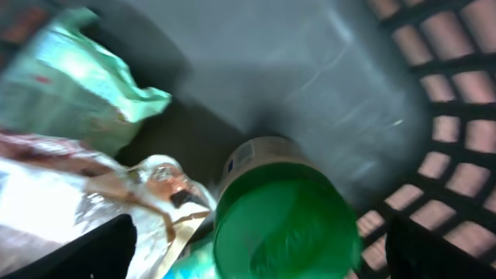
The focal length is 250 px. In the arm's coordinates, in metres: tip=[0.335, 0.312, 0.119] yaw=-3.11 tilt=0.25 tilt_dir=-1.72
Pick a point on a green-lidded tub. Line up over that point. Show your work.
Green-lidded tub: at (287, 228)
Going straight down, the gripper lands at: (245, 216)
Gap right in the picture ≈ 0.018 m
Gap up in the picture ≈ -0.005 m
Picture right, in the arm's axes = (cos(yaw), sin(yaw)) = (cos(-3.11), sin(-3.11)) = (-1.000, -0.032)
Picture up, in the arm's axes = (-sin(yaw), cos(yaw)) = (0.032, -1.000)
Move = gap right * picture right + gap up * picture up = 0.018 * (-1.000, -0.032) + (-0.005) * (0.032, -1.000) = (-0.018, 0.004) m
New position = tip + move = (0.335, 0.312) + (-0.018, 0.004) = (0.317, 0.316) m
Length of the move = sqrt((-0.018)^2 + 0.004^2) = 0.018 m
Lined up before moving (within 0.02 m)? 0.018 < 0.02, so yes
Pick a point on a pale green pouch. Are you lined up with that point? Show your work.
Pale green pouch: at (70, 77)
Going straight down, the gripper lands at: (245, 216)
Gap right in the picture ≈ -0.096 m
Gap up in the picture ≈ 0.056 m
Picture right, in the arm's axes = (cos(yaw), sin(yaw)) = (cos(-3.11), sin(-3.11)) = (-1.000, -0.032)
Picture up, in the arm's axes = (-sin(yaw), cos(yaw)) = (0.032, -1.000)
Move = gap right * picture right + gap up * picture up = -0.096 * (-1.000, -0.032) + 0.056 * (0.032, -1.000) = (0.098, -0.053) m
New position = tip + move = (0.335, 0.312) + (0.098, -0.053) = (0.433, 0.259) m
Length of the move = sqrt(0.098^2 + (-0.053)^2) = 0.111 m
Lined up (within 0.02 m)? 0.111 >= 0.02, so no
